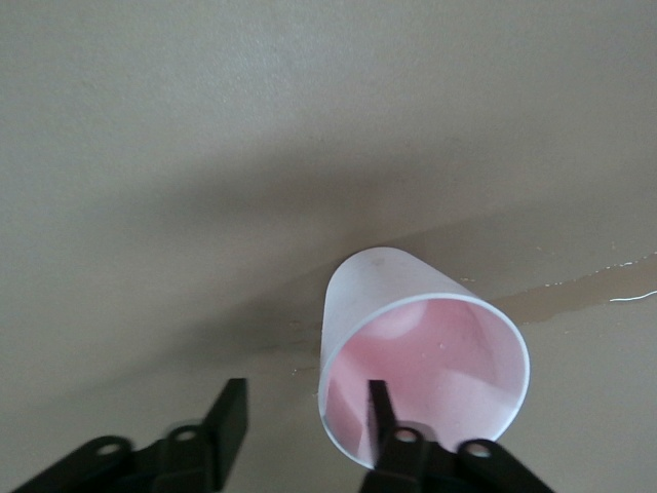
Using column numbers that increase to the right, is the column of the spill seen at x=628, y=281 the smaller number compared with the cup seen at x=402, y=326?
No.
Which direction in the picture, right or left, would the cup seen at x=402, y=326 travel if it were pushed directly toward the gripper?
Left.
